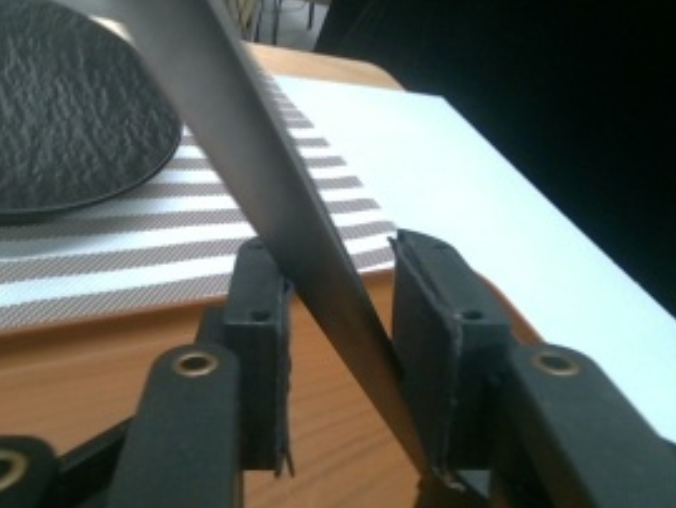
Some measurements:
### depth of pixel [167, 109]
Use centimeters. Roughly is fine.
30 cm

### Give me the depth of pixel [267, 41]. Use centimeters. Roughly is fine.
175 cm

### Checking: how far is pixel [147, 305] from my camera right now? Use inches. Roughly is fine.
9 in

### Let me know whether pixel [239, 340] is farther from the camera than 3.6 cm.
yes

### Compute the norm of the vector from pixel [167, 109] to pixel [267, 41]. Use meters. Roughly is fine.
1.58 m

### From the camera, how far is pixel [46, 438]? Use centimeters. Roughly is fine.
17 cm

